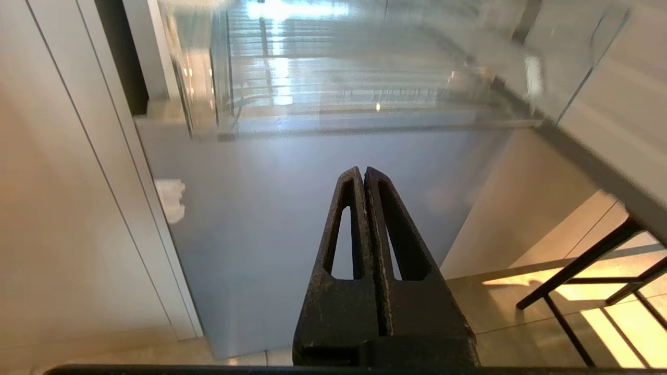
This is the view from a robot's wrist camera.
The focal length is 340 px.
Tell me whether the point at (49, 198) is closer to the camera than the point at (537, 29). Write 1 for yes and 0 for no.
0
Is the distance from the camera to the point at (397, 78) smaller than the distance from the camera to the point at (251, 262)? Write 1 for yes and 0 for no.
1
Say the depth of the point at (44, 301). Answer in m. Reply in plain English.
About 0.708 m.
which one closer to camera, the point at (605, 309) or the point at (572, 212)? Reply in plain English.
The closer one is the point at (572, 212).
how far apart the point at (397, 78) and the point at (44, 301)
Answer in m. Reply in plain English.
0.845 m or so.
